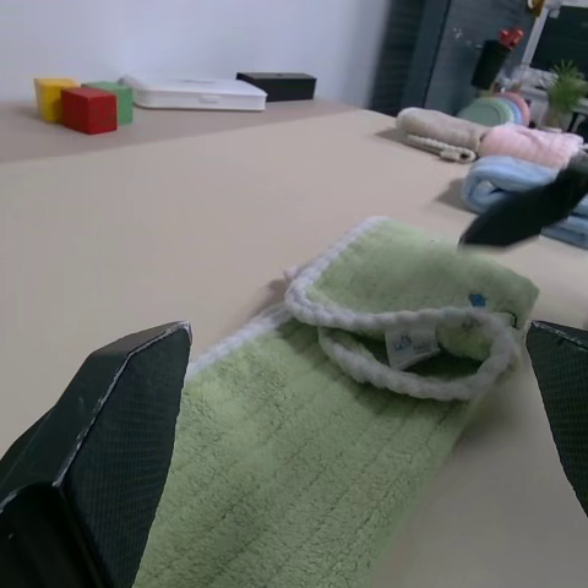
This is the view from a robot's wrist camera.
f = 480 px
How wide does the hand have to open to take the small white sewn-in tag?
approximately 2 cm
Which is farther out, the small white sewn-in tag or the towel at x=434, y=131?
the towel
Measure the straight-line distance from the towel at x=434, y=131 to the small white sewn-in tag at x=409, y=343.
approximately 56 cm
